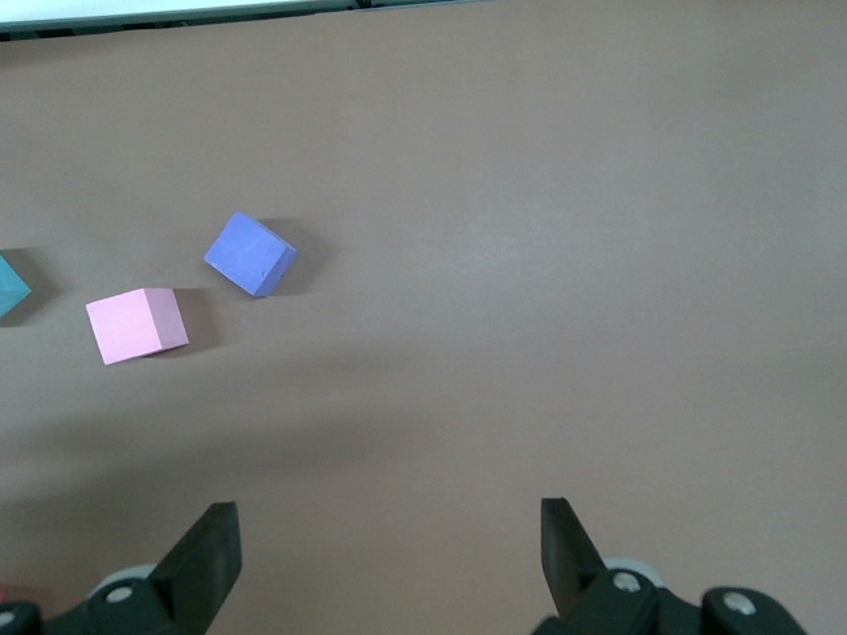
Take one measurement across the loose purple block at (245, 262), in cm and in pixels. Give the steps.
Real span ≈ 6.1 cm
Edge pixels: (233, 281), (269, 229)
Apparent span = √((269 − 233)² + (281 − 229)²) = 63 px
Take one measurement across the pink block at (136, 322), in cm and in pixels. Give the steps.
Real span ≈ 6.2 cm
Edge pixels: (128, 293), (146, 355)
Apparent span = √((146 − 128)² + (355 − 293)²) = 65 px
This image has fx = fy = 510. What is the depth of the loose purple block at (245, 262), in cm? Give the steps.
Distance from the camera = focal length × real span ÷ apparent span = 510 × 6.1 ÷ 63 = 49.4 cm
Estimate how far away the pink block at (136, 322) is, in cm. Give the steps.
Distance from the camera = focal length × real span ÷ apparent span = 510 × 6.2 ÷ 65 = 48.6 cm
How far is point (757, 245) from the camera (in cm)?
55.7
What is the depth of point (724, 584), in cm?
57.6
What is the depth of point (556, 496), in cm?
56.8
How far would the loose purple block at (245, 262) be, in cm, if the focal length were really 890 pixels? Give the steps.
Distance from the camera = focal length × real span ÷ apparent span = 890 × 6.1 ÷ 63 = 86.2 cm
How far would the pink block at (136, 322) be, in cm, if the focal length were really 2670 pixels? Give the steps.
Distance from the camera = focal length × real span ÷ apparent span = 2670 × 6.2 ÷ 65 = 254.7 cm
